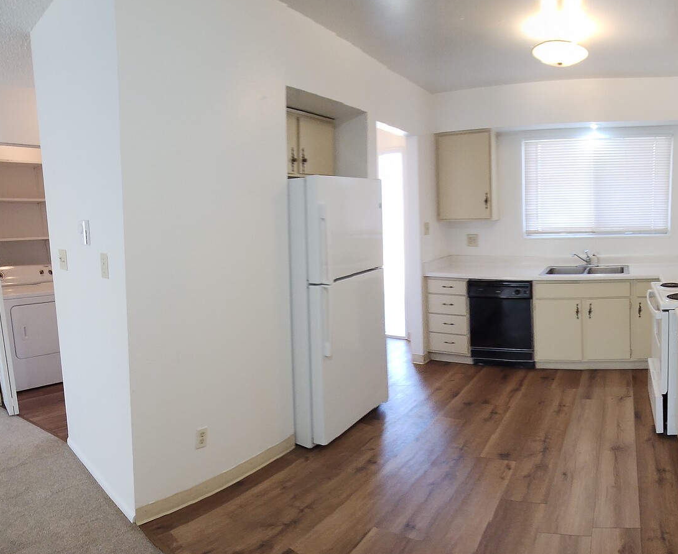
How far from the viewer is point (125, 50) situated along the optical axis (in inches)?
102

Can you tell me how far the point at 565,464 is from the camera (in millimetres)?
3116

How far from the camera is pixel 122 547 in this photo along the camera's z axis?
2501 mm

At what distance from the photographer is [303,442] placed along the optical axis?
11.7 ft

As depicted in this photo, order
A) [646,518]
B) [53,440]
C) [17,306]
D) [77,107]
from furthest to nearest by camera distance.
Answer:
[17,306], [53,440], [77,107], [646,518]

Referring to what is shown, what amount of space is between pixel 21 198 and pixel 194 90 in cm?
326

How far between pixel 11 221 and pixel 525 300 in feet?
15.2

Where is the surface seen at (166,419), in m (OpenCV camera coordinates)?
(-0.80, 0.68, 2.73)

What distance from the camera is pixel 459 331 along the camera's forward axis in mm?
5474

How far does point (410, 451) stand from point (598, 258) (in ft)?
10.7

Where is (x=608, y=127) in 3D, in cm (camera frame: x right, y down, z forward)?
(254, -136, 561)

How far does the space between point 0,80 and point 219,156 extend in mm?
2723

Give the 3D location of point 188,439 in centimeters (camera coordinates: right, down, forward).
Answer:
(-73, 80, 284)

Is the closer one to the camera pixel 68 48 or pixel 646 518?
pixel 646 518

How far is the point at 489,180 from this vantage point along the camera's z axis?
5621 millimetres

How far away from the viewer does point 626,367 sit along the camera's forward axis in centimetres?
502

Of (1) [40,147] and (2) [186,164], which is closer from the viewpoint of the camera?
(2) [186,164]

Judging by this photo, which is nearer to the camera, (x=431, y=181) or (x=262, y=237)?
(x=262, y=237)

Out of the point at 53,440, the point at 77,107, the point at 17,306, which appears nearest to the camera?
the point at 77,107

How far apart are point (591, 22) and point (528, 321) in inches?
95.7

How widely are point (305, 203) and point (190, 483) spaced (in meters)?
1.65

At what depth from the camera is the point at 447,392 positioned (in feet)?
15.2

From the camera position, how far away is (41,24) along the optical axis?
3.44 m
